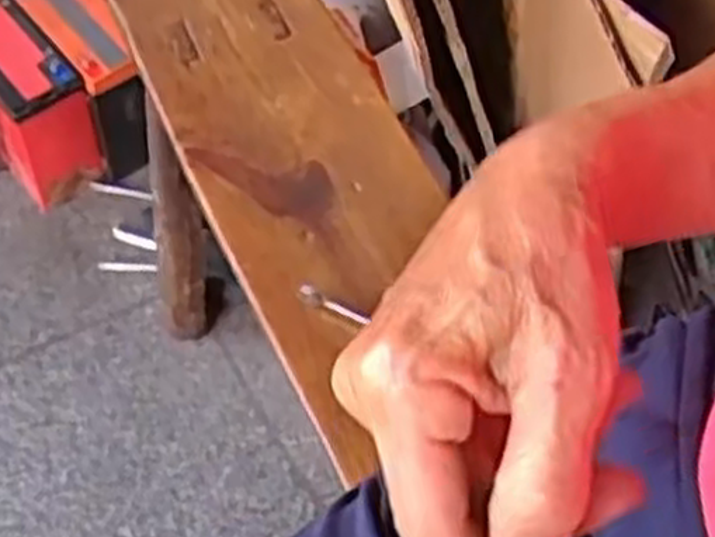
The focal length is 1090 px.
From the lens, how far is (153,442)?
1.052 m

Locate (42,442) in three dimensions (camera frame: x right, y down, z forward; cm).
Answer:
(-30.3, 16.7, 104.7)

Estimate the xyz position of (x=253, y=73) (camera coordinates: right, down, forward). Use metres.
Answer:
(-0.074, -0.138, 0.765)

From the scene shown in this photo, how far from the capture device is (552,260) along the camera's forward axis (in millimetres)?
289

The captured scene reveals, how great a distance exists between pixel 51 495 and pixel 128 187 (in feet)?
1.192

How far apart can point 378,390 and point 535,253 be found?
0.180ft

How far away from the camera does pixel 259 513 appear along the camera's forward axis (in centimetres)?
101.8

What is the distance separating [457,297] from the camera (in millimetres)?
285

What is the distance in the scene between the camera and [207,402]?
3.544 feet

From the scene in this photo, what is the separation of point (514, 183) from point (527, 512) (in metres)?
0.088

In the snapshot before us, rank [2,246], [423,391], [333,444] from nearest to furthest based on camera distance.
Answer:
[423,391]
[333,444]
[2,246]

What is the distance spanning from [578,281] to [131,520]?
2.640ft

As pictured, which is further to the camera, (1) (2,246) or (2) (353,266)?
(1) (2,246)

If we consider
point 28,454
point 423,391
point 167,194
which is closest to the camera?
point 423,391

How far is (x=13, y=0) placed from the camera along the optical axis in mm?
1123

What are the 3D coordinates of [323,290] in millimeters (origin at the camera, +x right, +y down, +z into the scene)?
(-21, 13, 681)

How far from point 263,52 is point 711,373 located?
0.429 m

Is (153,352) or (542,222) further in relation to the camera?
(153,352)

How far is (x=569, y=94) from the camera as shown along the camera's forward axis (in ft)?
2.133

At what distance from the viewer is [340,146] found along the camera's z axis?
0.737 meters

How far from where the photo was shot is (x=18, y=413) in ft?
3.474

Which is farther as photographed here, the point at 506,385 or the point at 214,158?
the point at 214,158

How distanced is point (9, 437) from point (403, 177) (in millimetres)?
533
